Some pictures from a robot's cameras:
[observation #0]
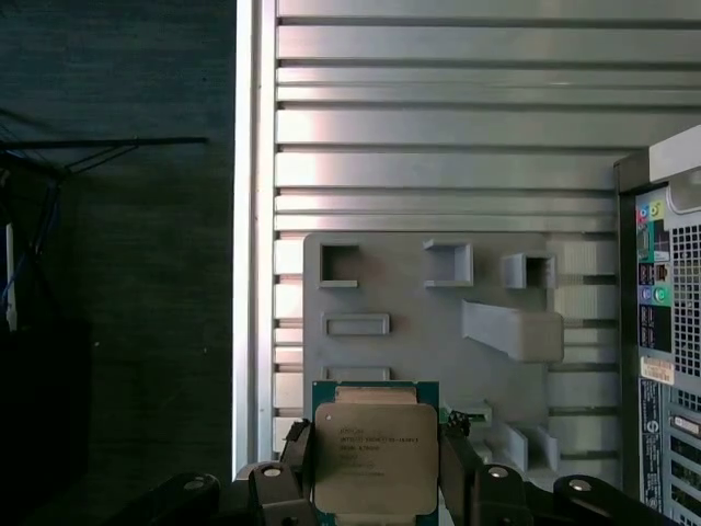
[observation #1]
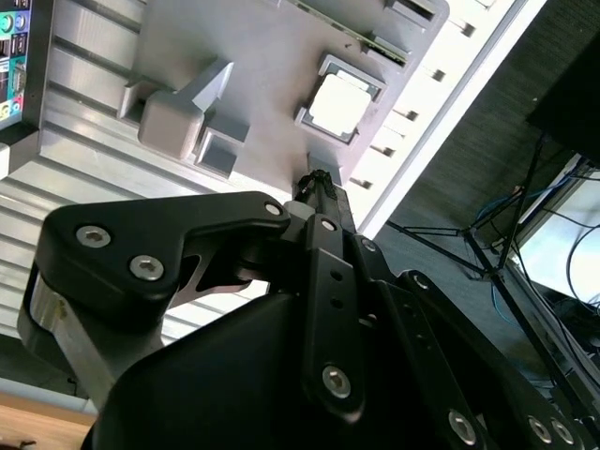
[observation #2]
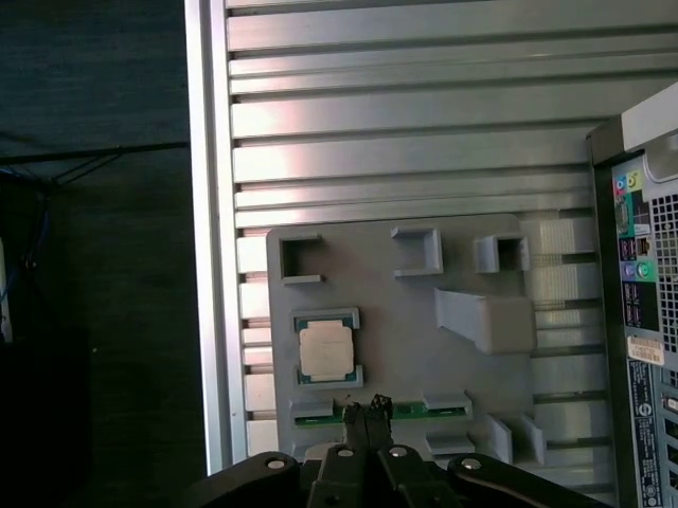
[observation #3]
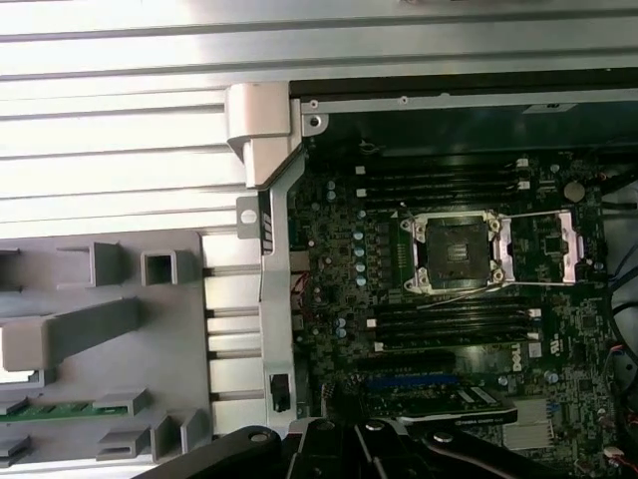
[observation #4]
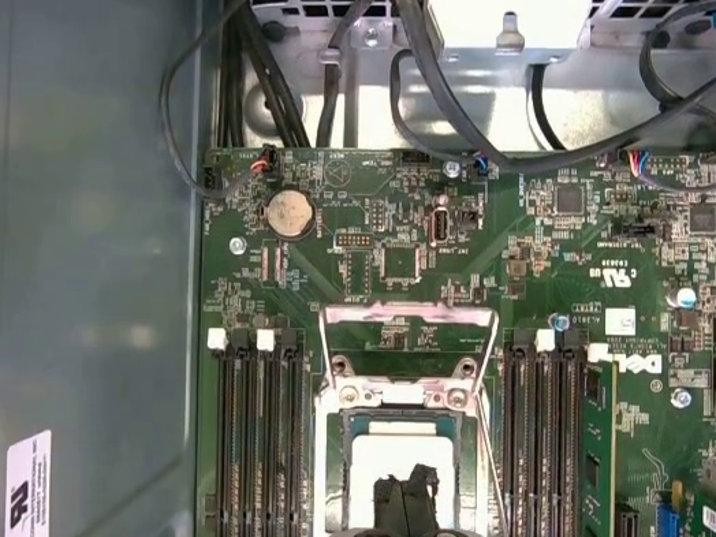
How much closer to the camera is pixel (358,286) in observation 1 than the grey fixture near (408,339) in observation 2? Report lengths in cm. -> 24.5cm
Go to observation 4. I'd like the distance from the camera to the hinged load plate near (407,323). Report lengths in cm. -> around 23.6cm
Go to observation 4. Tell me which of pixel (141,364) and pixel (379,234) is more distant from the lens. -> pixel (379,234)
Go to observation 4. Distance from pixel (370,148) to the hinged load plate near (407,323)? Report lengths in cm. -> around 8.0cm
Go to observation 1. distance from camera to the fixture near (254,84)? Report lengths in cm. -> around 32.1cm
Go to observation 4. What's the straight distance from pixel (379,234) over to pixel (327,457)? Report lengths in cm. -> around 10.1cm
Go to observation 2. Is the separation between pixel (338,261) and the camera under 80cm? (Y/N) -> Y
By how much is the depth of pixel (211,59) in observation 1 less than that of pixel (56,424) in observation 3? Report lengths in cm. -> 5.6cm
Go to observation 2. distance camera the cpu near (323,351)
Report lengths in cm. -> around 34.2cm
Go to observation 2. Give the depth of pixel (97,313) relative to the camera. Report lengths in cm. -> around 121.7cm
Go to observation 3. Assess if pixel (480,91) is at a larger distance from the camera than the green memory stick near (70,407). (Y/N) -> N
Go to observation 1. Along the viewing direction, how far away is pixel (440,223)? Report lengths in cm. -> around 141.2cm
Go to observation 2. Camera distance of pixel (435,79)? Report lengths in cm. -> around 36.9cm
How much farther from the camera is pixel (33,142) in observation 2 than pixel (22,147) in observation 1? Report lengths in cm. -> 93.5cm
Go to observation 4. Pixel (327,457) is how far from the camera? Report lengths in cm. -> around 23.6cm
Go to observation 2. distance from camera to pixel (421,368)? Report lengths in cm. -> around 35.6cm
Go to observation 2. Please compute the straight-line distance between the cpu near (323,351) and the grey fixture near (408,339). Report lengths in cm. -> around 7.3cm
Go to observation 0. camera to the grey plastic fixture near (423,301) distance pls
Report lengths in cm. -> around 38.5cm
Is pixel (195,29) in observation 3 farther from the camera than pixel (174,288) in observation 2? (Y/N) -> N
